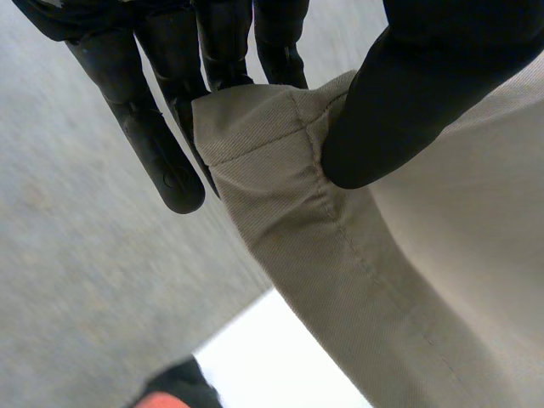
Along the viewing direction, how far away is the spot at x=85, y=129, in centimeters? 59.6 cm.
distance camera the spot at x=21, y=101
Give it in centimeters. 55.8 cm.
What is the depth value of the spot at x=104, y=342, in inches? 23.6 in.
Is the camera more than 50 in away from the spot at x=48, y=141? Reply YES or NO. NO.
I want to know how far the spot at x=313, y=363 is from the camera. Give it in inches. 17.5 in.
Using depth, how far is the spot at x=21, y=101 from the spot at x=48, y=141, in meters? 0.075 m.
